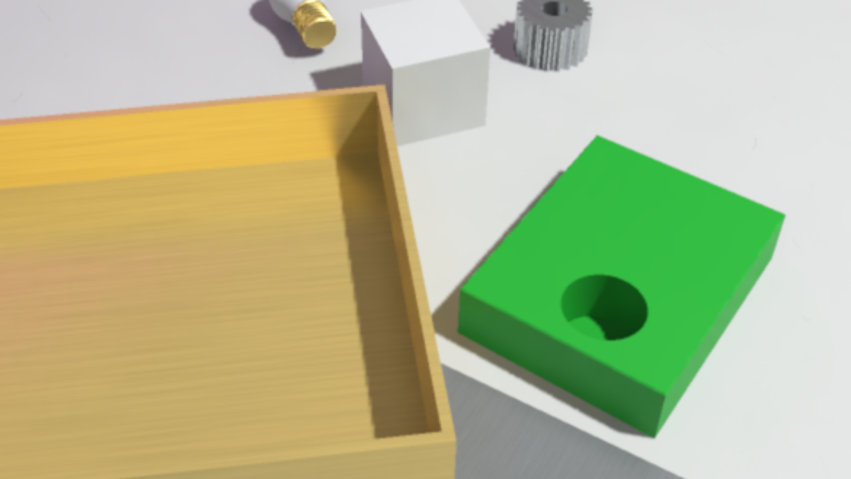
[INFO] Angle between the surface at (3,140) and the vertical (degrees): 0
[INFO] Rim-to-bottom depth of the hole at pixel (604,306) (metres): 0.019
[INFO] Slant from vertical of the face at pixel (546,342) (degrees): 1
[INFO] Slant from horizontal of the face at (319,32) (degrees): 90
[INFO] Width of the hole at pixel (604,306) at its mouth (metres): 0.024
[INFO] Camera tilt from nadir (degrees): 44
